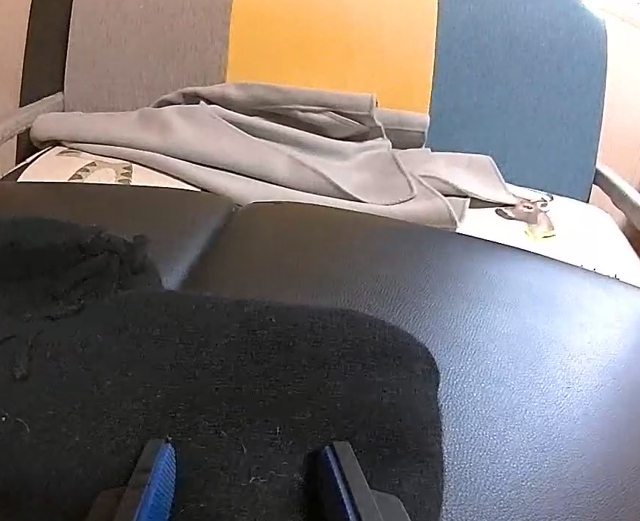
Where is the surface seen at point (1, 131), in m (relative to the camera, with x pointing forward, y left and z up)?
(0.677, 0.569, 0.266)

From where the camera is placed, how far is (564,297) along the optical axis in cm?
31.2

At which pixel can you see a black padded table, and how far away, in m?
(582, 406), 0.213 m

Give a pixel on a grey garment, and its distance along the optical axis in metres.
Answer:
[269, 144], 0.677 metres

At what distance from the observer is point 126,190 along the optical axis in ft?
1.20

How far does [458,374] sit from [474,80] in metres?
0.73

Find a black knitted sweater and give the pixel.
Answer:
(97,377)

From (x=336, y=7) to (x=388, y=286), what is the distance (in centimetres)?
69.4

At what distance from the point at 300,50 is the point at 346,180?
0.33 m

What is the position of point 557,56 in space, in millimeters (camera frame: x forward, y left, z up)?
(766, -484, 420)

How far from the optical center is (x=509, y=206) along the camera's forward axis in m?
0.66

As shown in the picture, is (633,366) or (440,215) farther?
(440,215)

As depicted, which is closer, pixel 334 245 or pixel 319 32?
pixel 334 245

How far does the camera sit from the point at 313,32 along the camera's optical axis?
30.92 inches

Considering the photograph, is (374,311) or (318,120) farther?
(318,120)

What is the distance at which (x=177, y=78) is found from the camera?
82.7 centimetres

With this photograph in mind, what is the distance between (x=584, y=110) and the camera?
2.590 ft

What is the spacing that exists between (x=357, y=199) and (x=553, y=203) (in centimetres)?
35.5

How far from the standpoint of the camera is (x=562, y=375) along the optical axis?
0.764 ft

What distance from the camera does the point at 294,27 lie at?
30.91 inches
